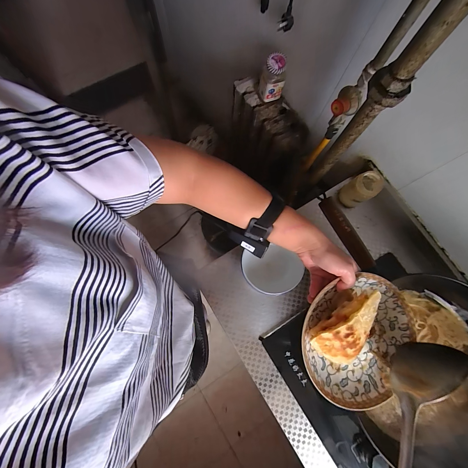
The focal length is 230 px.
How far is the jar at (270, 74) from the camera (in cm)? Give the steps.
Edges: (280, 52), (265, 102)
Actual size ≈ 15.8 cm
Size in the image = √((280 - 265)² + (102 - 52)²) = 52 px
Depth = focal length · actual size / size in the image = 230 · 15.8 / 52 = 69.9 cm
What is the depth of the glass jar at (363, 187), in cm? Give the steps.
Edges: (338, 200), (382, 177)
Actual size ≈ 12.8 cm
Size in the image = √((382 - 338)² + (200 - 177)²) = 50 px
Depth = focal length · actual size / size in the image = 230 · 12.8 / 50 = 58.9 cm
